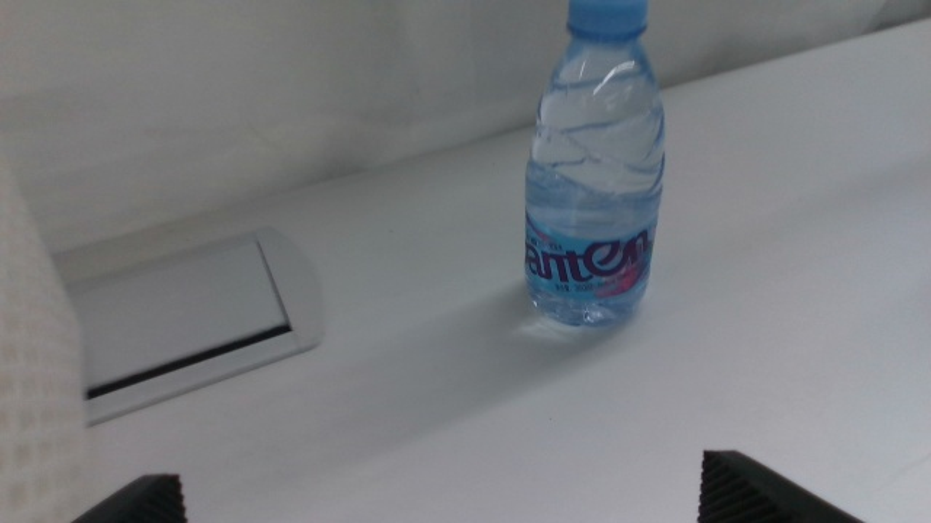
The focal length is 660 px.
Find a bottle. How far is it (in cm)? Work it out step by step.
Pixel: (597, 161)
Opposite edges: (530, 157), (662, 166)
Apparent size = √((662 - 530)² + (166 - 157)²) = 132 px
Physical size ≈ 5.8 cm
Depth = focal length × physical size / apparent size = 660 × 5.8 / 132 = 29.0 cm
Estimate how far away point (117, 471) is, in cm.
29.2
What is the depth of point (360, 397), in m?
0.309
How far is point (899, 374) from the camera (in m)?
0.288
